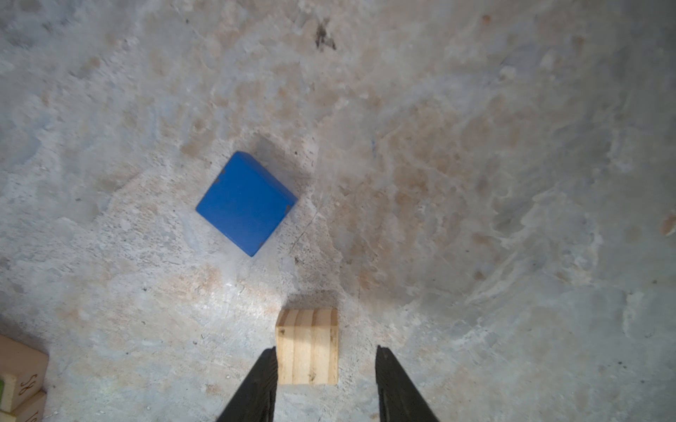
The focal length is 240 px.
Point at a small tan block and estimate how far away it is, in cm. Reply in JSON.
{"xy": [306, 328], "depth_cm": 10.9}
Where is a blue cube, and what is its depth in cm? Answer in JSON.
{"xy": [245, 204], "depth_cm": 9.6}
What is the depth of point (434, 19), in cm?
9.5
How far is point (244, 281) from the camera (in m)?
0.120
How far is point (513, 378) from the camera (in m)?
0.129
